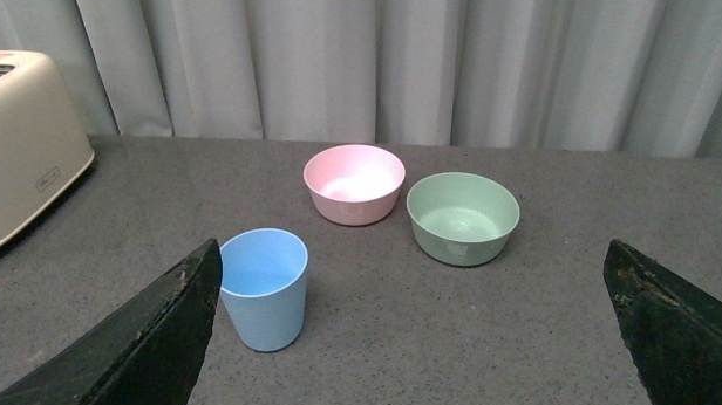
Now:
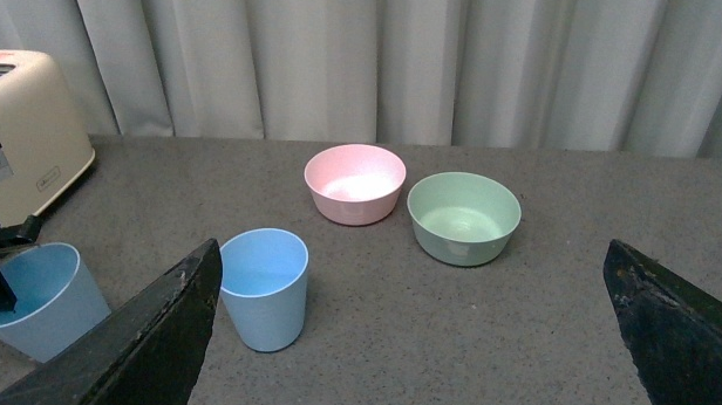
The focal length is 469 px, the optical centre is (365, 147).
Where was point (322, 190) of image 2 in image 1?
[322, 190]
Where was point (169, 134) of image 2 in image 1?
[168, 134]
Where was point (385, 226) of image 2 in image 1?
[383, 226]
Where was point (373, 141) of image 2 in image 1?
[372, 141]
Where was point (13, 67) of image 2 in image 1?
[12, 67]
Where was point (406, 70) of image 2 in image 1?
[405, 71]
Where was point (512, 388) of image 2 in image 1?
[511, 387]
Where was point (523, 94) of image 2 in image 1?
[521, 94]
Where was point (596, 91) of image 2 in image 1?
[594, 92]
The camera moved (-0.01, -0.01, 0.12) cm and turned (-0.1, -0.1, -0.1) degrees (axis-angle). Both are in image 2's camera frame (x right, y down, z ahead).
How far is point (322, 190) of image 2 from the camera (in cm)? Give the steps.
In image 1: (322, 190)
Lens distortion: small
Corrected for the turn = (322, 190) rotated by (0.1, 0.1, 0.1) degrees = (323, 189)
Parallax in x = 323 - 322 = 1 px, too small to triangulate
Estimated depth ≈ 58.7 cm
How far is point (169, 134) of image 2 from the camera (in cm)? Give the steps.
In image 1: (168, 134)
Lens distortion: small
Corrected for the turn = (168, 134) rotated by (0.1, 0.1, 0.1) degrees = (169, 133)
Parallax in y = 133 - 134 = -1 px, too small to triangulate
Estimated depth ≈ 73.2 cm
